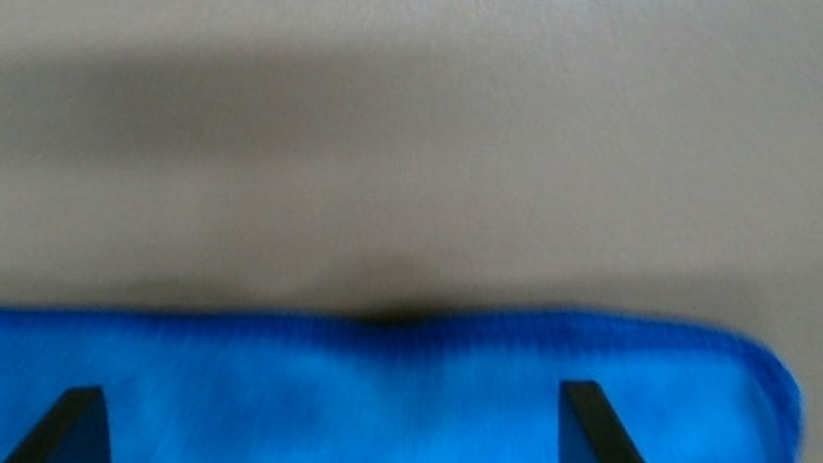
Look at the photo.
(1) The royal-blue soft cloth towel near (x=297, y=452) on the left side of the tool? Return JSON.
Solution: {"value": true}
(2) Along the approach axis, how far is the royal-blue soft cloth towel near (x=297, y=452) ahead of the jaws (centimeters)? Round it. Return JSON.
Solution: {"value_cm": 4}
